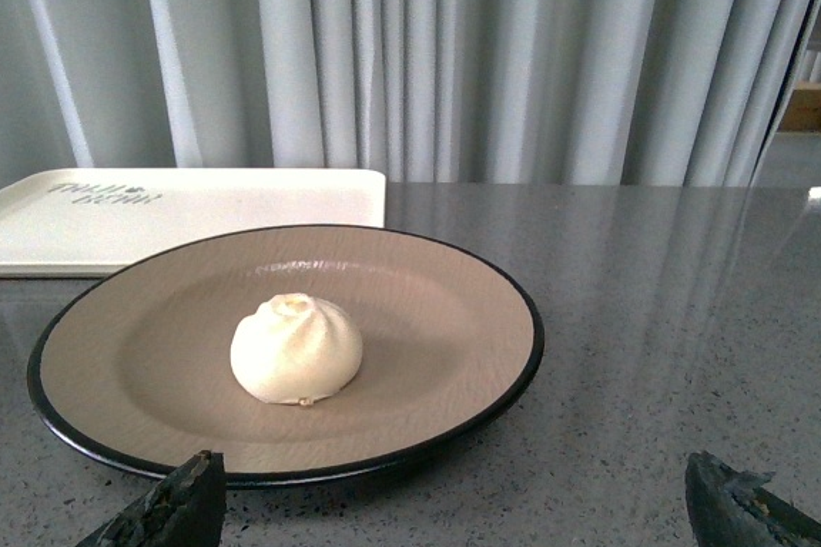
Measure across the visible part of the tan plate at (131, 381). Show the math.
Actual size: about 21.0 cm
Edges: (28, 381), (542, 330)
Apparent size = sqrt((542 - 28)^2 + (381 - 330)^2) = 517 px
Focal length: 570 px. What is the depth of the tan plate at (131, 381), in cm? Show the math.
Depth = focal length * actual size / apparent size = 570 * 21.0 / 517 = 23.2 cm
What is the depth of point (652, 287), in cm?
41.4
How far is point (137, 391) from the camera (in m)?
0.246
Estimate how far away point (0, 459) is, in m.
0.250
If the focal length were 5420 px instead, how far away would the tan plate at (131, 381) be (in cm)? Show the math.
Depth = focal length * actual size / apparent size = 5420 * 21.0 / 517 = 220.2 cm
